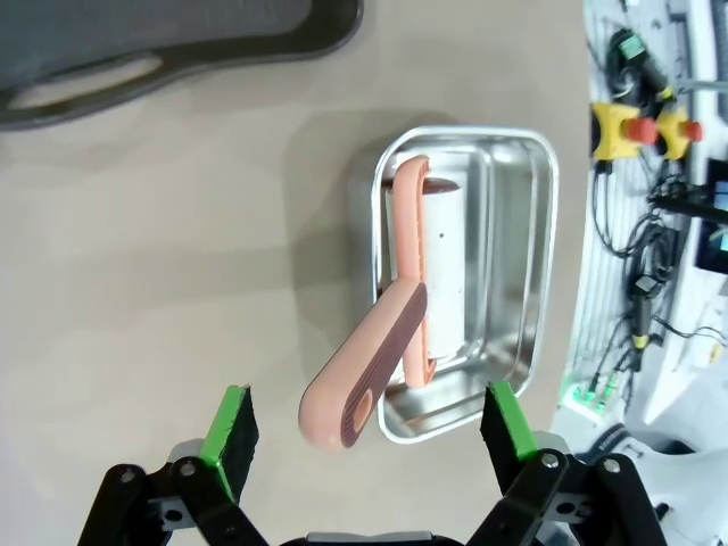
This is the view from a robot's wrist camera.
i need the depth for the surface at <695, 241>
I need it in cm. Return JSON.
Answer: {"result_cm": 70.0}
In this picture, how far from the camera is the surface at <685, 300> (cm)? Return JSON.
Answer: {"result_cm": 75.7}
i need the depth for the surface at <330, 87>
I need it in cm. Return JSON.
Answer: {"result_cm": 21.5}
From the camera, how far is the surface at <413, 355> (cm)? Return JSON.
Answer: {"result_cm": 22.5}
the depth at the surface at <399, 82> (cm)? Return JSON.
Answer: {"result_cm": 23.1}
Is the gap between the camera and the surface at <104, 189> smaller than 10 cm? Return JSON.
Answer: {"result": false}
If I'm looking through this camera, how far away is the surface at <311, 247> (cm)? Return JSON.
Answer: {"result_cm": 24.0}
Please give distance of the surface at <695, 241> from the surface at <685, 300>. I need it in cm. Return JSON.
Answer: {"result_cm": 14.6}
